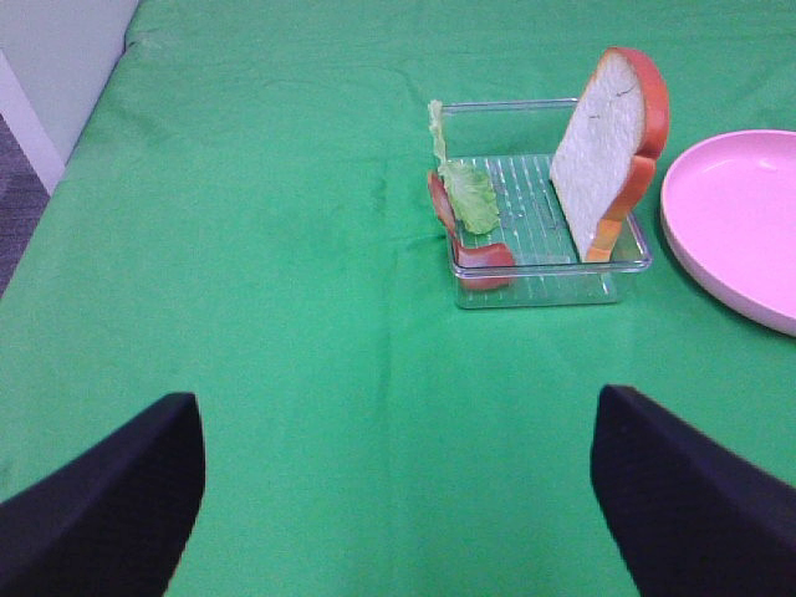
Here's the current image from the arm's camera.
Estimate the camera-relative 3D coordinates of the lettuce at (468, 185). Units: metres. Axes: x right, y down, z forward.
0.060, -0.070, 0.502

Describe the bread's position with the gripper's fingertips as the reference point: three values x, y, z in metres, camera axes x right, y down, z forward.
0.148, -0.115, 0.305

